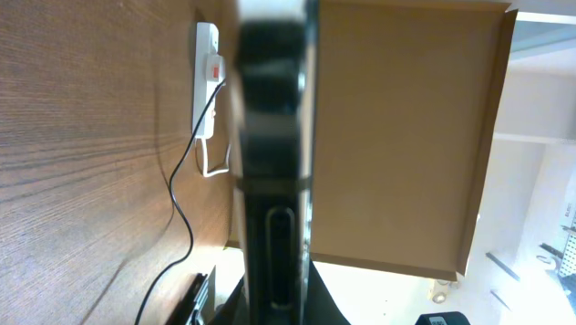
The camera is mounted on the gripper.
- From the camera, how far is the spot at pixel (24, 250)? Answer in cm.
- Approx. 21.8cm.
- Can you tell if the spot at pixel (480, 144) is closer to the camera than the spot at pixel (82, 255)?
- Nope.
- From this vantage point, how far off is the spot at pixel (194, 72)? Answer in cm.
- Approx. 52.7cm.
